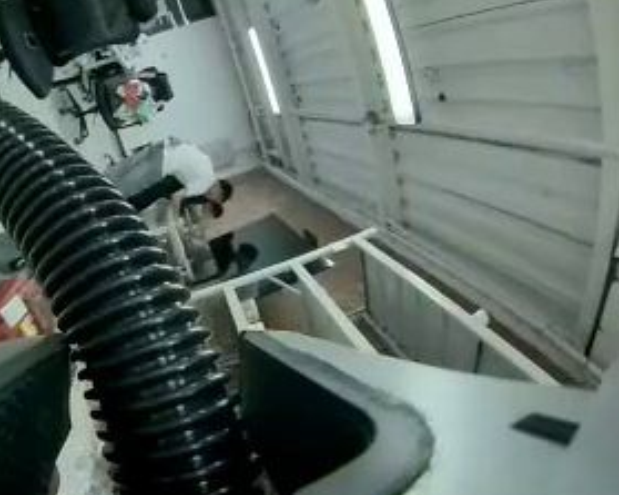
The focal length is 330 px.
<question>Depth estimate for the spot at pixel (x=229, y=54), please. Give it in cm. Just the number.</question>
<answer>435.2</answer>
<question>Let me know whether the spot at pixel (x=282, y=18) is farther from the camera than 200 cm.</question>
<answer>Yes.</answer>
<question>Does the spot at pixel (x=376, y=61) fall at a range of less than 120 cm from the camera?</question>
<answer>No.</answer>
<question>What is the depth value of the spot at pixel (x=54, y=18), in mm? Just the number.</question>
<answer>1126</answer>
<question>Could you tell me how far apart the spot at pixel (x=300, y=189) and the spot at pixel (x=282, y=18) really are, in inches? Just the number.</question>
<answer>92.7</answer>
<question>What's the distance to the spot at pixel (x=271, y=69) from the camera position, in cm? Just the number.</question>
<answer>434.1</answer>
